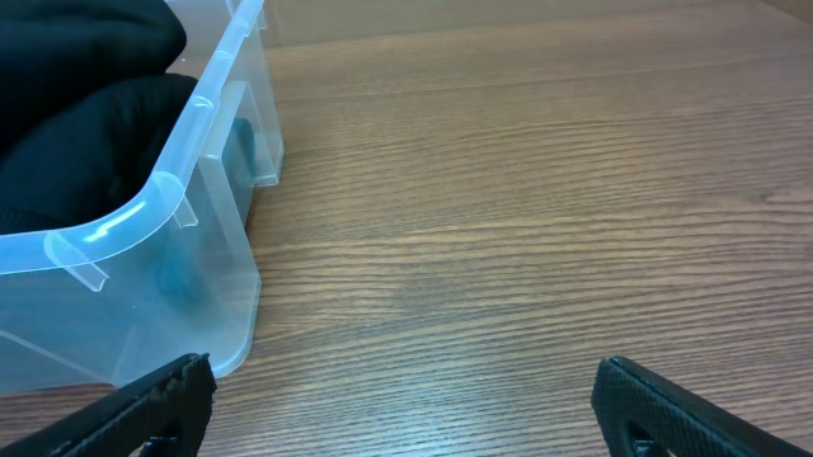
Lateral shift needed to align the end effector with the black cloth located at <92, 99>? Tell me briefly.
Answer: Just about 16.5cm left.
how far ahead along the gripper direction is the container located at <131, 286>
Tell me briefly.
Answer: 6.8cm along the approach axis.
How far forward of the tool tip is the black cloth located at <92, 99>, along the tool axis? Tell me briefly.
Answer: 15.1cm in the pointing direction.
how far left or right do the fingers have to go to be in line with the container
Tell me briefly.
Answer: Approximately 11.0cm left.
